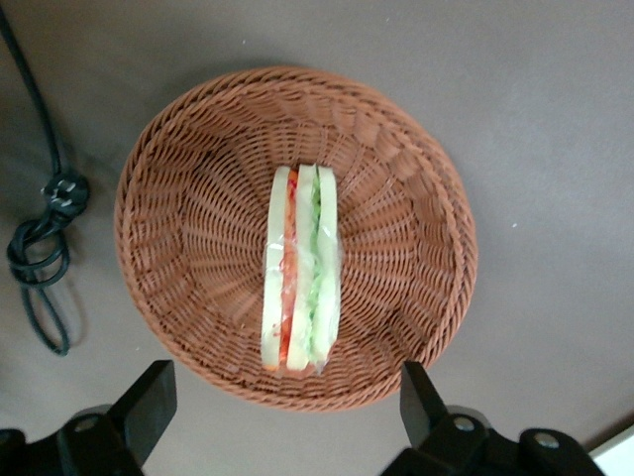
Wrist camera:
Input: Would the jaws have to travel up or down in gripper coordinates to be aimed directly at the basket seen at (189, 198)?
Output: The gripper should go up.
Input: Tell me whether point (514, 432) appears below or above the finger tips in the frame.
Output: Point (514, 432) appears below the finger tips in the frame.
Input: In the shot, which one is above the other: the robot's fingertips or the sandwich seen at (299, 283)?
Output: In the shot, the sandwich seen at (299, 283) is above the robot's fingertips.
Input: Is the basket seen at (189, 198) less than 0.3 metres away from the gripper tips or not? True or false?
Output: true
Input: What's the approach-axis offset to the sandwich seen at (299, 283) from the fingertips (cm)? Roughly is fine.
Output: The sandwich seen at (299, 283) is 10 centimetres ahead.
